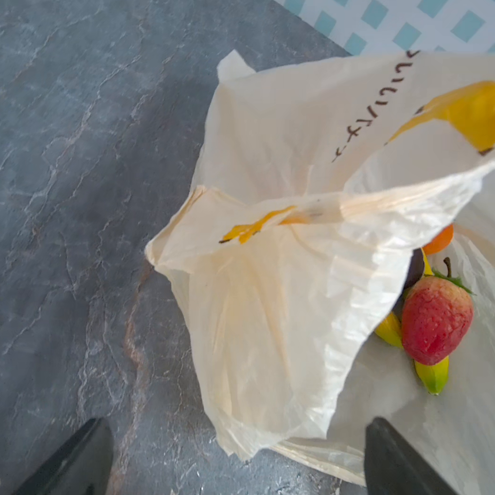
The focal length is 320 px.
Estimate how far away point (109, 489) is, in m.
0.204
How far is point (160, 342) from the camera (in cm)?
24.7
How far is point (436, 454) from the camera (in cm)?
28.2
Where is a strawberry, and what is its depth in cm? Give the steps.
Pixel: (435, 322)
Opposite edges: (411, 357), (455, 285)
Size in pixels = sqrt((455 - 411)^2 + (357 - 285)^2) = 84 px
Physical size ≈ 6.9 cm
Depth = focal length * physical size / size in pixels = 320 * 6.9 / 84 = 26.3 cm
